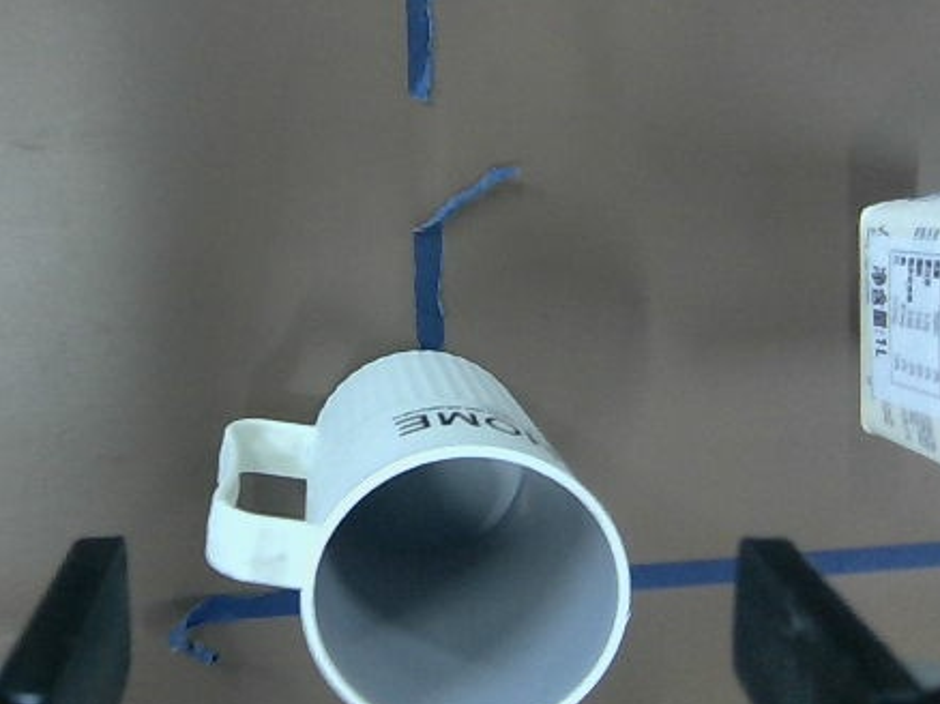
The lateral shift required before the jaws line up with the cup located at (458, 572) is 2.3 centimetres to the right.
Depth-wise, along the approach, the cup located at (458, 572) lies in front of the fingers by 16.1 centimetres.
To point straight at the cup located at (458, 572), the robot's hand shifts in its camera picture down.
